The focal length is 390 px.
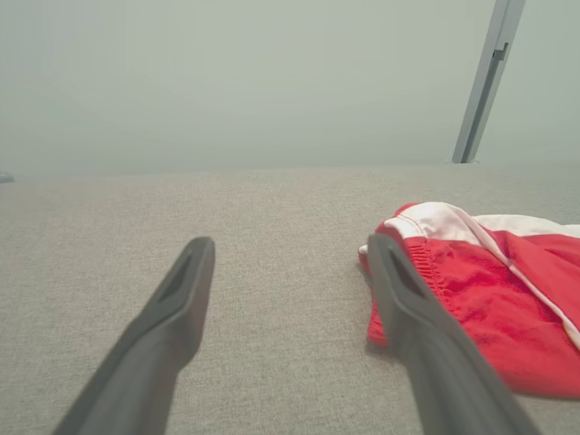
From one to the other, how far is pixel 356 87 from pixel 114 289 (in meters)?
0.640

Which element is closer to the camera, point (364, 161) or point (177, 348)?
point (177, 348)

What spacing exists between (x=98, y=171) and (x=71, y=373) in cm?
62.6

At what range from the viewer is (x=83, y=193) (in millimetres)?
406

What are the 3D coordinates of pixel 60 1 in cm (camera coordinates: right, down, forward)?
(-37.1, -34.9, 61.2)

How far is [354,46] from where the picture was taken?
729 millimetres

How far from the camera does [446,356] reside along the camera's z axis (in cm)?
6.6

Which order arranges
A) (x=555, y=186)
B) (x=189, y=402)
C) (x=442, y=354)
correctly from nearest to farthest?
(x=442, y=354) → (x=189, y=402) → (x=555, y=186)

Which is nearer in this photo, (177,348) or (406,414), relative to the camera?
(177,348)

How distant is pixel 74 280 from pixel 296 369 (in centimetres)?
17.9

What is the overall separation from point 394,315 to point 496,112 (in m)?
0.932

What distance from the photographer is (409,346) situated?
75mm

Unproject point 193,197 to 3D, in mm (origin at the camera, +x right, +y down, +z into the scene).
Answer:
(-102, -21, 406)

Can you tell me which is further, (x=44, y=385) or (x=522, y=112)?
(x=522, y=112)

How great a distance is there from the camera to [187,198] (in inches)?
15.83

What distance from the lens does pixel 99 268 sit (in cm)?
29.7

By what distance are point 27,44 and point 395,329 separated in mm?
788

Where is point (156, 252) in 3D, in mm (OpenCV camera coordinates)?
(-110, 29, 318)

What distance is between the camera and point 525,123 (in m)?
0.886

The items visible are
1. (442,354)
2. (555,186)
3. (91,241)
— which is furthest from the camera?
(555,186)

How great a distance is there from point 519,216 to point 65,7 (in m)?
0.723

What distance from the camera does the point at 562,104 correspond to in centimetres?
87.4

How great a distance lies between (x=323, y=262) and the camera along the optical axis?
313 millimetres
